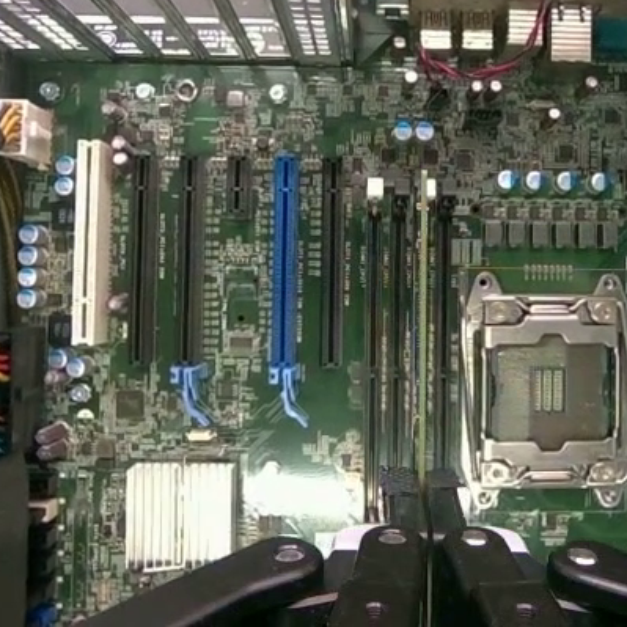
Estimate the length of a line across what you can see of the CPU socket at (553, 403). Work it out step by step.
Physical span: about 8.5 cm
Edges: (553, 294), (553, 487)
Span in the image = 487 - 294 = 193 px
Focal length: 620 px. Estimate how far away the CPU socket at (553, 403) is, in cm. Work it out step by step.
Depth = focal length * physical span / span in the image = 620 * 8.5 / 193 = 27.3 cm
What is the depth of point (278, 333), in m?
0.265
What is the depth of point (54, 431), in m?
0.262
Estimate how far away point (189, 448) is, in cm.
27.0
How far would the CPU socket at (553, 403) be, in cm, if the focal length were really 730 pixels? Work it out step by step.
Depth = focal length * physical span / span in the image = 730 * 8.5 / 193 = 32.2 cm
